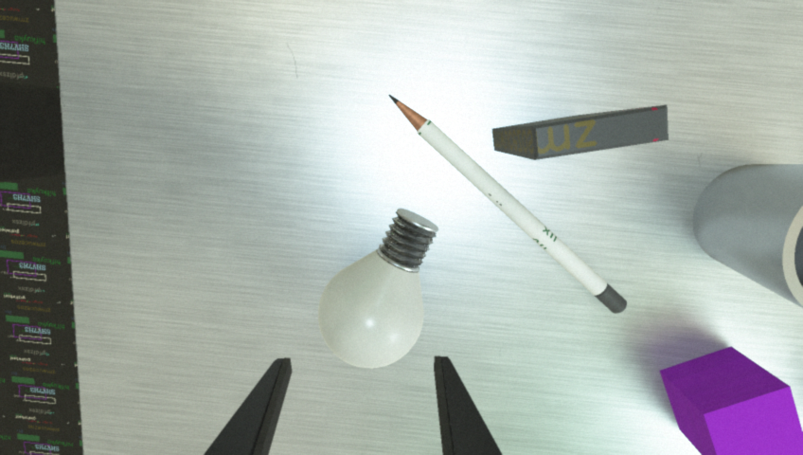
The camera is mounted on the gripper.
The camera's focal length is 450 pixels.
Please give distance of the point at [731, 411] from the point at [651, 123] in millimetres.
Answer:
115
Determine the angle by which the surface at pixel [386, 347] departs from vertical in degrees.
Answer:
63
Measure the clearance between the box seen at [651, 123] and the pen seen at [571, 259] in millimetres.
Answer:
8
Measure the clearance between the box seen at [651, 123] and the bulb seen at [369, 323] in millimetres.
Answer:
33
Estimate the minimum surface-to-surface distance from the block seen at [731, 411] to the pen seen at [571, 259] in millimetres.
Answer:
34
